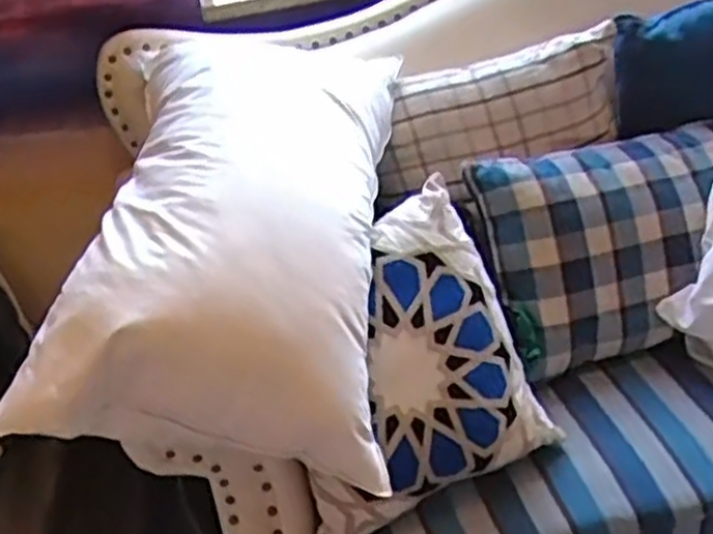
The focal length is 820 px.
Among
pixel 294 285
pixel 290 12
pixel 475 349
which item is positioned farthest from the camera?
pixel 290 12

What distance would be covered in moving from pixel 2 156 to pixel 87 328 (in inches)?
34.06

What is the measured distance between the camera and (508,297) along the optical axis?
1.264m

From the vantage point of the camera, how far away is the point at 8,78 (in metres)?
1.530

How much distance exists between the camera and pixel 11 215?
160.4 cm

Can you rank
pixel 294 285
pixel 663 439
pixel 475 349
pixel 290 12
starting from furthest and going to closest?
pixel 290 12 → pixel 663 439 → pixel 475 349 → pixel 294 285

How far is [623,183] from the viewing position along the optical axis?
1.337 m

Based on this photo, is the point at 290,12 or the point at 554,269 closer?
the point at 554,269

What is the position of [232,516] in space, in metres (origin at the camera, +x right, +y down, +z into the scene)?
(-0.170, 0.344, 1.123)

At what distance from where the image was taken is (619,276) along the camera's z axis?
4.187 feet

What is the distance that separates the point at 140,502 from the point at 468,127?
0.885 m

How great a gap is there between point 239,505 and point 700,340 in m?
0.727

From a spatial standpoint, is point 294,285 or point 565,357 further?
point 565,357

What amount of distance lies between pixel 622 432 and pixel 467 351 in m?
0.302

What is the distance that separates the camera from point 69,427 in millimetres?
870

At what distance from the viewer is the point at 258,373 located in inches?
34.69

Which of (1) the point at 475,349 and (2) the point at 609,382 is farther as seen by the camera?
(2) the point at 609,382

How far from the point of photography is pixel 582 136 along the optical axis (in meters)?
1.379

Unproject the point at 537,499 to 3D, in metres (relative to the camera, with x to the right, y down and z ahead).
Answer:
(0.242, 0.312, 1.119)

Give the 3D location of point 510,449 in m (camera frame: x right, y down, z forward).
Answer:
(0.202, 0.241, 1.097)

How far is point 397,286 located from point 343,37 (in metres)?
0.651

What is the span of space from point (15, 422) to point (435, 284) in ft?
1.786

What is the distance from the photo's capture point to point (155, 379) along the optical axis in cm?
87.5
